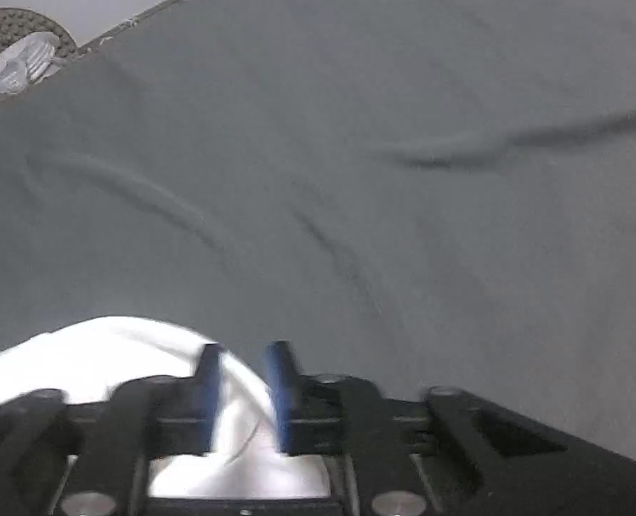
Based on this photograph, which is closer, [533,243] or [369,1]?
[533,243]

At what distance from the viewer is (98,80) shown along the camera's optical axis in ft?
1.599

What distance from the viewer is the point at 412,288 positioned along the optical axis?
0.894 feet

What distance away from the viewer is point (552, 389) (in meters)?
0.224

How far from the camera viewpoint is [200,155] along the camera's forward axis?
37.5 centimetres

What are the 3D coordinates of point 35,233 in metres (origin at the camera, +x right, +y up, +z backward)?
(-0.239, 0.019, -0.401)

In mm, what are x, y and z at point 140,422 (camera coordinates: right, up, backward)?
(-27, -26, -76)

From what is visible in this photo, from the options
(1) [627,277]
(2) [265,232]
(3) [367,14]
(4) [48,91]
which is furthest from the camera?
(4) [48,91]

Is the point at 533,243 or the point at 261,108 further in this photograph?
the point at 261,108

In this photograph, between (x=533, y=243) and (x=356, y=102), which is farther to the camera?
(x=356, y=102)

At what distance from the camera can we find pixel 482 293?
0.259 m

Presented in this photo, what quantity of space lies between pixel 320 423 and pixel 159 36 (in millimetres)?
505

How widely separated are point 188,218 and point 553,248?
0.230 metres

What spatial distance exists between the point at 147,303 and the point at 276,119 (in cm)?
15.9

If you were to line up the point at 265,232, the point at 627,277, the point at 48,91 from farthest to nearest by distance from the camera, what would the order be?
the point at 48,91 > the point at 265,232 > the point at 627,277

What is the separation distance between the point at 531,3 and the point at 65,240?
419 mm

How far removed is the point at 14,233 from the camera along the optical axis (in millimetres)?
411

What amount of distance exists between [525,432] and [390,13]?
39.9cm

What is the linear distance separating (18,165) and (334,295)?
373 mm

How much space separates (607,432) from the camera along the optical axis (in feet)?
0.671

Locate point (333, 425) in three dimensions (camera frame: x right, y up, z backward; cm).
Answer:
(0.3, -3.0, -9.1)

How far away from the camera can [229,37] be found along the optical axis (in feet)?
1.479

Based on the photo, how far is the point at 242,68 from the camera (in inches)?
16.41
